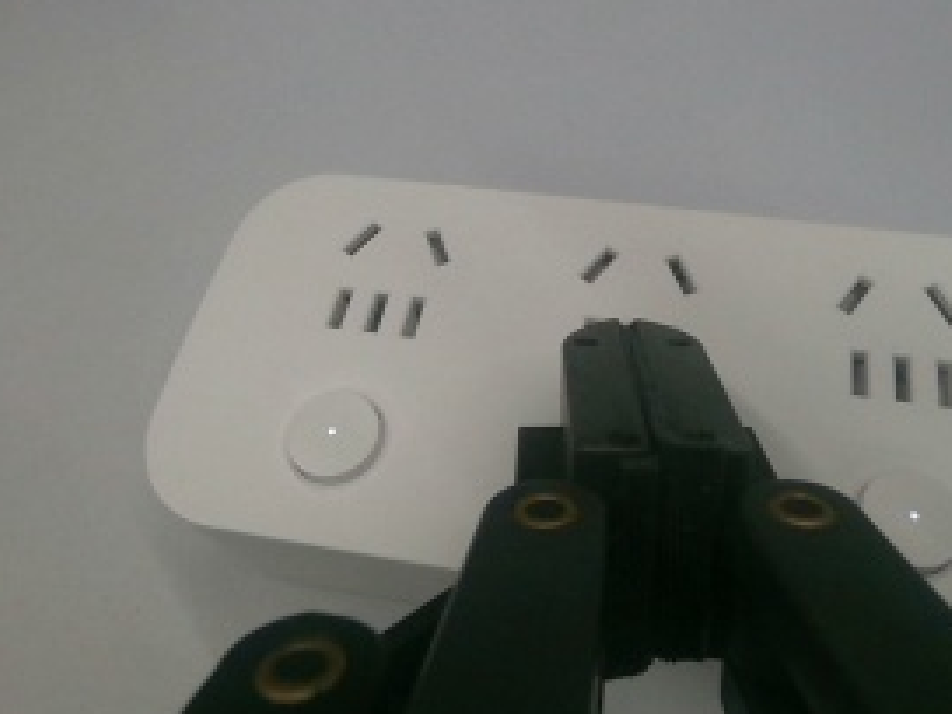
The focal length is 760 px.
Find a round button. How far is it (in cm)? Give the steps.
Pixel: (334, 432)
Edge pixels: (285, 439), (383, 439)
Apparent size = 383 − 285 = 98 px
Real size ≈ 1.5 cm
Depth = focal length × real size ÷ apparent size = 760 × 1.5 ÷ 98 = 11.6 cm
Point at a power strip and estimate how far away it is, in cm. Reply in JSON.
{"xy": [467, 341], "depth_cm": 12.5}
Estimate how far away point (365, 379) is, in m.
0.122
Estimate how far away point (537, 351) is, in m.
0.123
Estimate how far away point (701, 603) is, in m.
0.080
